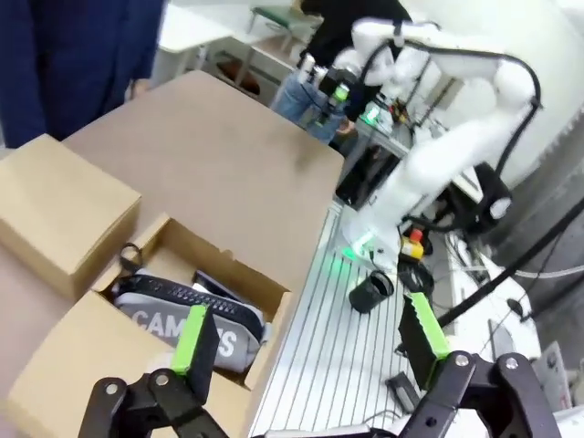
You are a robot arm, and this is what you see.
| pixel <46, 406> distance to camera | 23 centimetres |
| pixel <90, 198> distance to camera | 43 centimetres |
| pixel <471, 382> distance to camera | 8 centimetres |
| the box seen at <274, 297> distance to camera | 53 centimetres |
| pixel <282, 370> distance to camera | 66 centimetres |
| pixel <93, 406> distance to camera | 7 centimetres |
